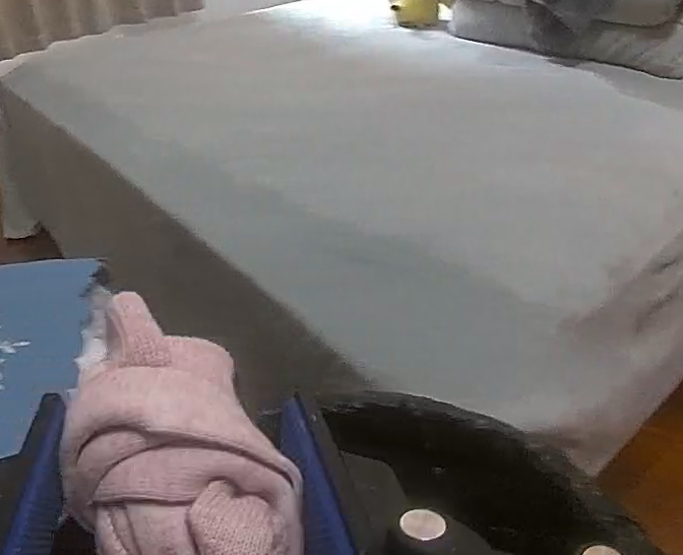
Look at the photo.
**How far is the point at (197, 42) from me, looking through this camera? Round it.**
158 cm.

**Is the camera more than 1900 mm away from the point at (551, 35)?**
No.

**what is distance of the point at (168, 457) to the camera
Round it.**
9 cm.

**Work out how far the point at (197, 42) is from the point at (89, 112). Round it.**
54 cm.

